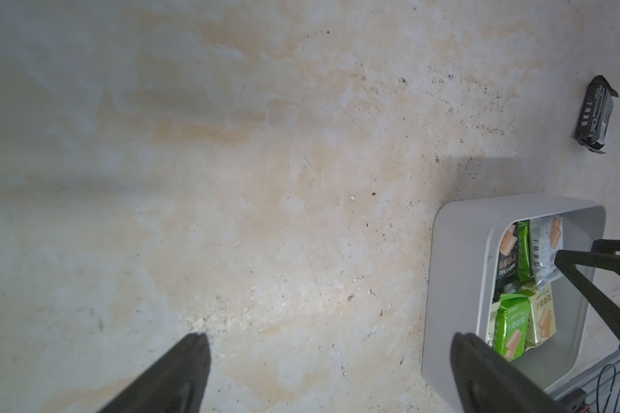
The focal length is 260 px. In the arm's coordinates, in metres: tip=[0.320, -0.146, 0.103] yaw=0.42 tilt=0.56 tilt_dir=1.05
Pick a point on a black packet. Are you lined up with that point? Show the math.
Black packet: at (599, 96)
Where the gripper would land: (255, 246)
Offset right in the picture ≈ 0.409 m
Offset up in the picture ≈ 0.114 m
Picture right, in the arm's axes = (cos(yaw), sin(yaw)) = (cos(0.42), sin(0.42)) = (0.913, 0.408)
Picture up, in the arm's axes = (-sin(yaw), cos(yaw)) = (-0.408, 0.913)
Move = offset right · picture right + offset up · picture up = 0.409 · (0.913, 0.408) + 0.114 · (-0.408, 0.913) = (0.327, 0.271) m
Target = tip + move = (0.320, -0.146) + (0.327, 0.271) = (0.647, 0.125) m
Distance to move = √(0.327² + 0.271²) = 0.425 m
Lined up (within 0.02 m)? 0.425 ≥ 0.02, so no
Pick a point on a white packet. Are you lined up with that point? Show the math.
White packet: at (547, 228)
Where the gripper would land: (255, 246)
Offset right in the picture ≈ 0.299 m
Offset up in the picture ≈ -0.021 m (as if seen from straight overhead; perspective puts the point's pixel above the landing spot)
Picture right, in the arm's axes = (cos(yaw), sin(yaw)) = (cos(0.42), sin(0.42)) = (0.913, 0.408)
Picture up, in the arm's axes = (-sin(yaw), cos(yaw)) = (-0.408, 0.913)
Move = offset right · picture right + offset up · picture up = 0.299 · (0.913, 0.408) + (-0.021) · (-0.408, 0.913) = (0.282, 0.103) m
Target = tip + move = (0.320, -0.146) + (0.282, 0.103) = (0.602, -0.043) m
Distance to move = √(0.282² + 0.103²) = 0.300 m
Lined up (within 0.02 m)? 0.300 ≥ 0.02, so no
